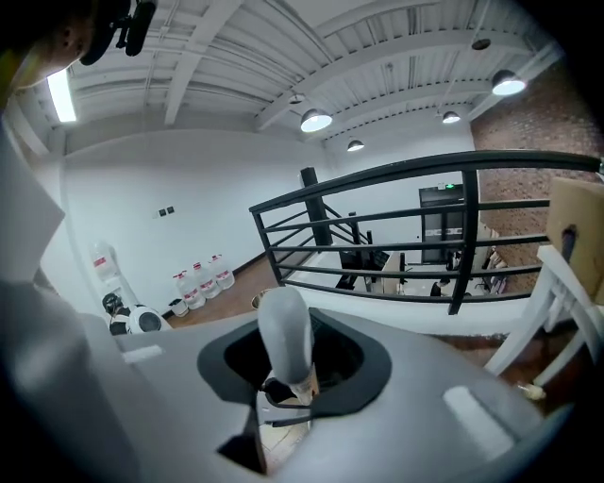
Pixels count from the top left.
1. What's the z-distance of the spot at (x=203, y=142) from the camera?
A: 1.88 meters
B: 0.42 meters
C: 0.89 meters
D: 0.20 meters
A
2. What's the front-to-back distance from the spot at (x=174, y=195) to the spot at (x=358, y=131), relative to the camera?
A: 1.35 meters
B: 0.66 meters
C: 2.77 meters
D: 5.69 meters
C
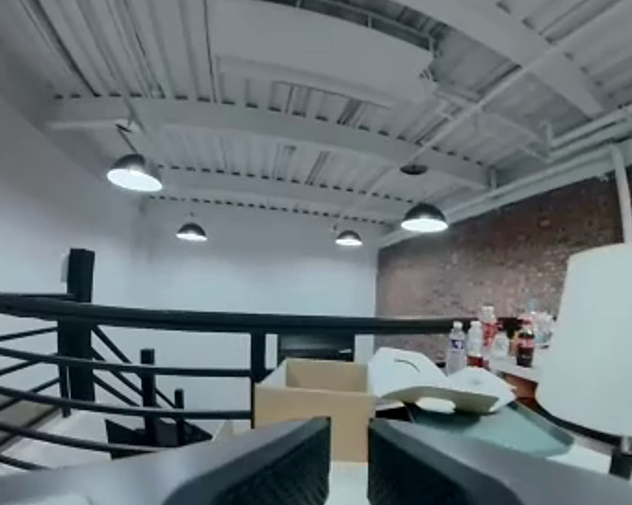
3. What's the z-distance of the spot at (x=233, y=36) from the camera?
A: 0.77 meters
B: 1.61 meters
B
